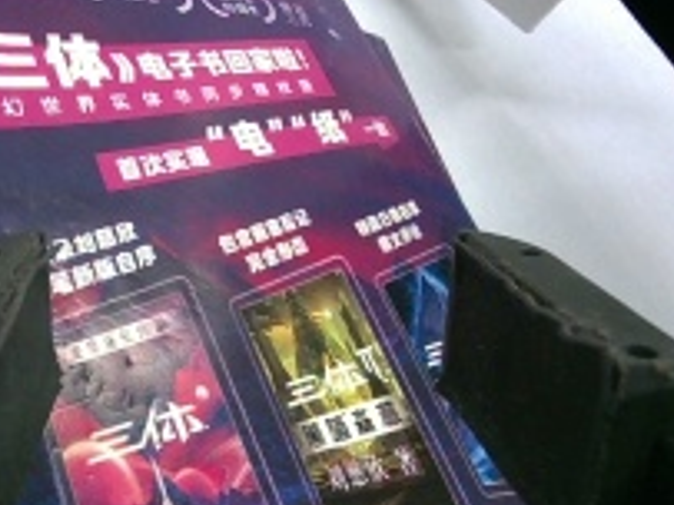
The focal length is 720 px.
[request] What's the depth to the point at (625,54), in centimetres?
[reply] It's roughly 50.2 centimetres from the lens.
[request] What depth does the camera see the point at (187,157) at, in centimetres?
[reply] It's about 17.2 centimetres away.
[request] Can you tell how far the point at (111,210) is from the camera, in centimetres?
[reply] Depth: 14.9 centimetres.
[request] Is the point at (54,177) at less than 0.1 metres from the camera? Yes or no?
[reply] no
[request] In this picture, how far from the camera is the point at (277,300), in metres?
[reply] Looks like 0.166 metres.
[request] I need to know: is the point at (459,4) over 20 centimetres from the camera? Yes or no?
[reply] yes
